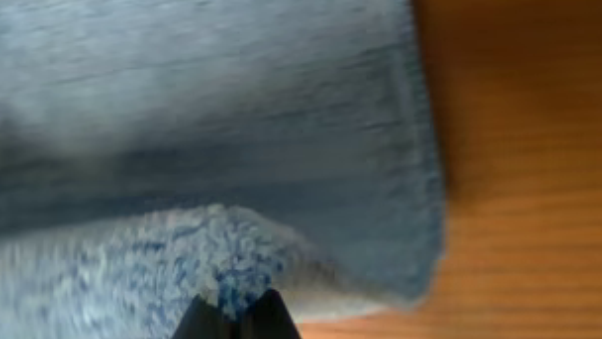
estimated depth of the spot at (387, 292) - 19.9 centimetres.
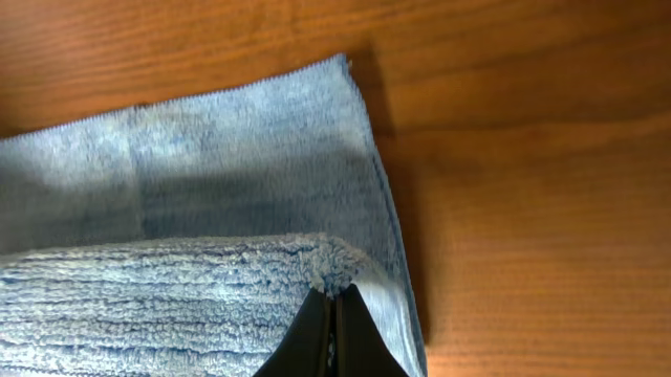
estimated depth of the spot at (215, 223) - 19.4 centimetres.
